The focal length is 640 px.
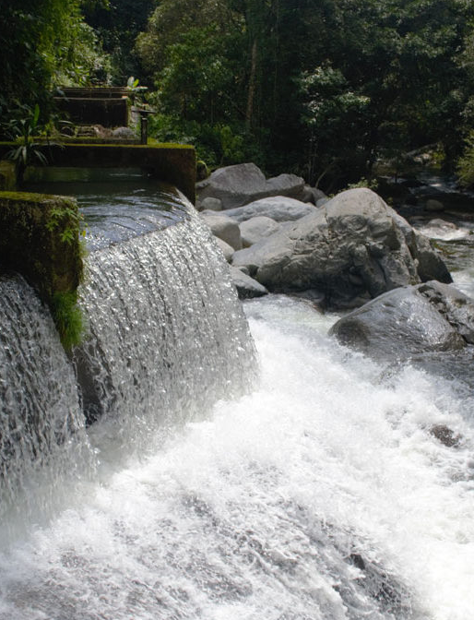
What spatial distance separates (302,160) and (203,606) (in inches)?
635

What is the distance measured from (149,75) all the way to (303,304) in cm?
2033

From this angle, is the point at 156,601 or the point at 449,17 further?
the point at 449,17

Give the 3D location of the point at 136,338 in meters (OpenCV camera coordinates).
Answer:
(-0.82, 0.23, 5.28)

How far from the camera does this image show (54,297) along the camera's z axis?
4384mm

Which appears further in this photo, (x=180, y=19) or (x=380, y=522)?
(x=180, y=19)

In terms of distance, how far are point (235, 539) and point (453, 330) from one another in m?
4.64

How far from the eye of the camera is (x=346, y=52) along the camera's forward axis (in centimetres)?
1806

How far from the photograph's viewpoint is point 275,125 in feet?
60.8

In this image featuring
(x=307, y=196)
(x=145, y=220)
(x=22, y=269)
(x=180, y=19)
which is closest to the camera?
(x=22, y=269)

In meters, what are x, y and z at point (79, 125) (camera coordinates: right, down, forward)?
(-2.52, -2.95, 10.34)

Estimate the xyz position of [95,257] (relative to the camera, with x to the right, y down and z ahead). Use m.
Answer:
(-1.12, -0.41, 5.09)

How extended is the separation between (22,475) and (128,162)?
15.8 ft

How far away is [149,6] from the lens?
2736 centimetres

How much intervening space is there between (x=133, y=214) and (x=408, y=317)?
3.55 metres

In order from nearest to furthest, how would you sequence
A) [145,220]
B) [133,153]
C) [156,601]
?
[156,601], [145,220], [133,153]

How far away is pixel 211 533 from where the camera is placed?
4200 mm

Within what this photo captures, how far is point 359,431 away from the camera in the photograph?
5.91 m

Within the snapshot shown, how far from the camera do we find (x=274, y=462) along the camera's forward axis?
510 centimetres

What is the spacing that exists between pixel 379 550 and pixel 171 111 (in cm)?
1594

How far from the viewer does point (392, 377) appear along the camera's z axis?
6.93 meters

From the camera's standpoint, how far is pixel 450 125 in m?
19.6

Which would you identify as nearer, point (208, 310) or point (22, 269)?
point (22, 269)
